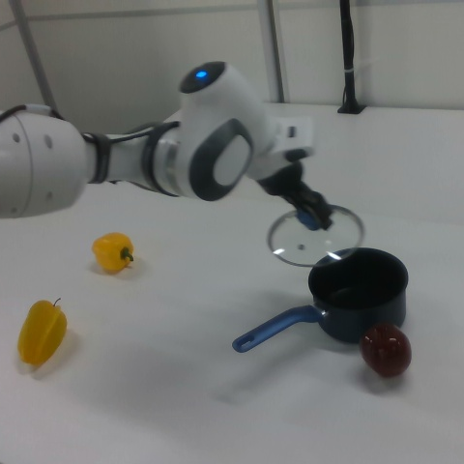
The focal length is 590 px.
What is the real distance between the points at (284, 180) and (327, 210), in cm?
9.6
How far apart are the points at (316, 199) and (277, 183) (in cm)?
6.6
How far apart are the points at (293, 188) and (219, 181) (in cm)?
17.4
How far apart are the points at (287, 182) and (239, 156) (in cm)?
13.9
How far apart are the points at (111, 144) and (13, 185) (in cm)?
22.4
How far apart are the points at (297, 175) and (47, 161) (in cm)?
41.1
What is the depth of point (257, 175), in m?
0.859
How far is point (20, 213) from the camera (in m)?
0.592
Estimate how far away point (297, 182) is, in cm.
89.6
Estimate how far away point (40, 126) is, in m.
0.583
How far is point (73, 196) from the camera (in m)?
0.617
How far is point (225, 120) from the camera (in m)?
0.760
